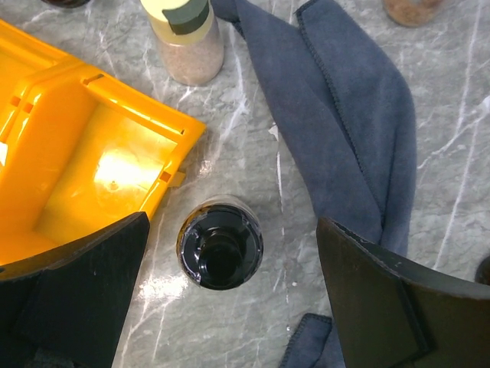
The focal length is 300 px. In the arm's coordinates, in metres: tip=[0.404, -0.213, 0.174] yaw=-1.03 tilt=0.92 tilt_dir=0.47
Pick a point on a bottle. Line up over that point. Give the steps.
Bottle: at (220, 243)
Spot straight below the gripper: (229, 215)
Error right in the image ≈ -0.006 m
Error up in the image ≈ -0.014 m
Image right, in the arm's axes = (cos(yaw), sin(yaw)) = (cos(-1.03), sin(-1.03)) = (0.515, -0.857)
Image up, in the arm's axes = (-sin(yaw), cos(yaw)) = (0.857, 0.515)
Move = error right × image right + error up × image up = -0.006 × (0.515, -0.857) + (-0.014) × (0.857, 0.515) = (-0.015, -0.002) m
Target = tip + move = (0.404, -0.213) + (-0.015, -0.002) = (0.389, -0.215) m
Distance to move = √((-0.015)² + (-0.002)²) = 0.015 m
Lined up before moving (within 0.02 m)? 0.015 < 0.02, so yes
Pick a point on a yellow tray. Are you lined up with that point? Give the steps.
Yellow tray: at (93, 151)
Spot straight below the gripper: (229, 215)
Error right in the image ≈ -0.133 m
Error up in the image ≈ 0.056 m
Image right, in the arm's axes = (cos(yaw), sin(yaw)) = (cos(-1.03), sin(-1.03)) = (0.515, -0.857)
Image up, in the arm's axes = (-sin(yaw), cos(yaw)) = (0.857, 0.515)
Move = error right × image right + error up × image up = -0.133 × (0.515, -0.857) + 0.056 × (0.857, 0.515) = (-0.021, 0.143) m
Target = tip + move = (0.404, -0.213) + (-0.021, 0.143) = (0.383, -0.070) m
Distance to move = √((-0.021)² + 0.143²) = 0.145 m
Lined up (within 0.02 m)? 0.145 ≥ 0.02, so no
